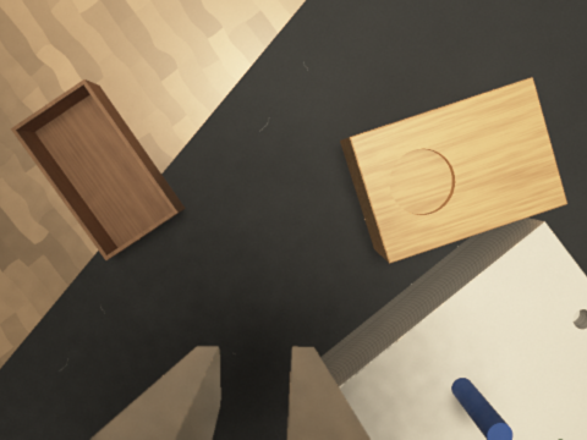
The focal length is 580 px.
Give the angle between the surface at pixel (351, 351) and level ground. 90 degrees.
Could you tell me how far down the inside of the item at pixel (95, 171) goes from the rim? 2 cm.
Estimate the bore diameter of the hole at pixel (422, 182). 3 cm.
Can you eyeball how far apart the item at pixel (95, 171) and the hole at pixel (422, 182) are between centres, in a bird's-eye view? 14 cm.
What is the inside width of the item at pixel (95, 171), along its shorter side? 3 cm.
